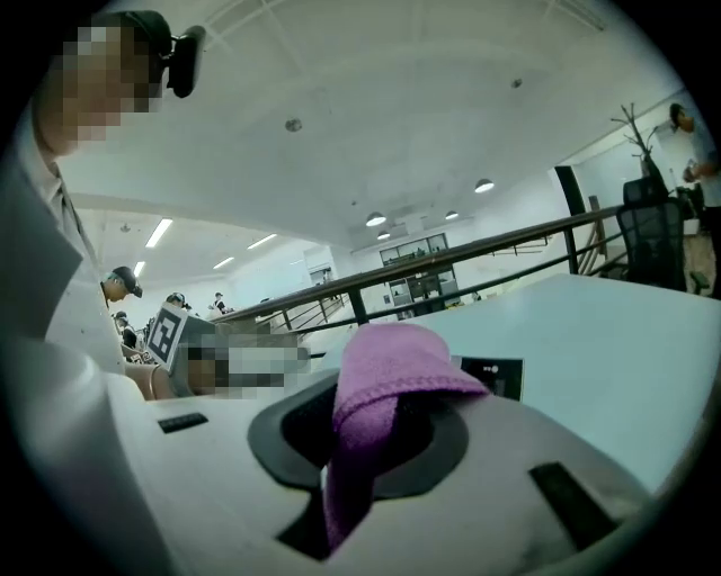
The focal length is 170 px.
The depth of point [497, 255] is 5.36 m.
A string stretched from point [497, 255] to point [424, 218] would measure 3.25 m.
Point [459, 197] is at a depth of 5.80 m.
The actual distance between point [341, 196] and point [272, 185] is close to 2.27 m.
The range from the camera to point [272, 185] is 2.52 m.
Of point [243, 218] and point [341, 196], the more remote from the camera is point [341, 196].
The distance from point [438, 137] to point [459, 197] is 3.69 m.
